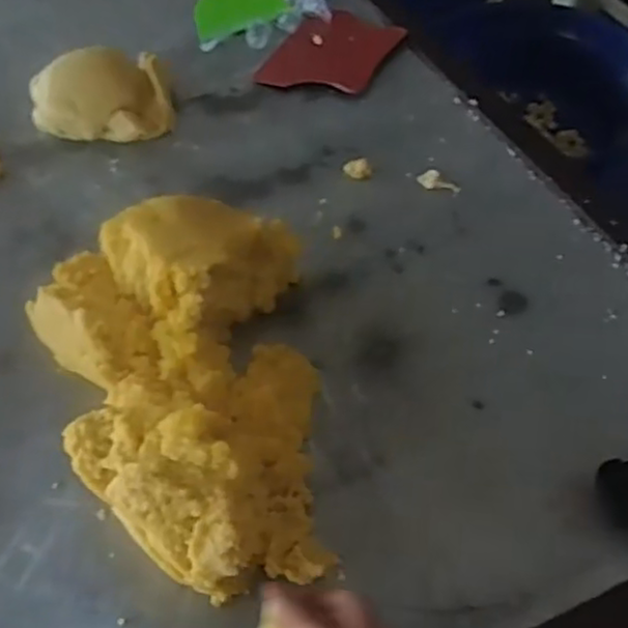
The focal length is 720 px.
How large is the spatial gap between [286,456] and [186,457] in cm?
9.2

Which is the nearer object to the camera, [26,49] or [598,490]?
[598,490]

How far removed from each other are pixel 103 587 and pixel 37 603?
47 mm

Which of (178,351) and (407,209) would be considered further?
(407,209)

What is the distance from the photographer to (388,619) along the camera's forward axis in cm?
47.6

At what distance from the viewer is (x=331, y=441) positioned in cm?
57.5

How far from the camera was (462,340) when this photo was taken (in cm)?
63.0

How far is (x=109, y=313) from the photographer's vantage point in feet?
1.88

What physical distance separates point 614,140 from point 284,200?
2.397 feet

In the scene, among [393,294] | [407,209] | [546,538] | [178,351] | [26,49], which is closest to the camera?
[546,538]

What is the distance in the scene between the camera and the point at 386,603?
0.48 metres

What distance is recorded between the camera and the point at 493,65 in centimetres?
143.3

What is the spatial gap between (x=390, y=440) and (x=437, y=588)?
0.12 m

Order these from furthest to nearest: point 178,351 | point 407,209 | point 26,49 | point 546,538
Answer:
point 26,49 → point 407,209 → point 178,351 → point 546,538

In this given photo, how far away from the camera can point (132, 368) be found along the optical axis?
0.57 metres

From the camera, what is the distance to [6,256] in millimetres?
699

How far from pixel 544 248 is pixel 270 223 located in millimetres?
262

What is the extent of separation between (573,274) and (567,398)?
0.431 feet

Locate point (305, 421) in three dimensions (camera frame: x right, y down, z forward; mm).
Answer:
(-7, 87, 571)

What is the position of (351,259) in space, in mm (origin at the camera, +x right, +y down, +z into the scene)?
(35, -49, 690)

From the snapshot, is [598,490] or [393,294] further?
[393,294]

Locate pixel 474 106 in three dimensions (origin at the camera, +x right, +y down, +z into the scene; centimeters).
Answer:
(17.6, -22.6, 82.5)

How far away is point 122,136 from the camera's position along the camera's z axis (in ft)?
2.58
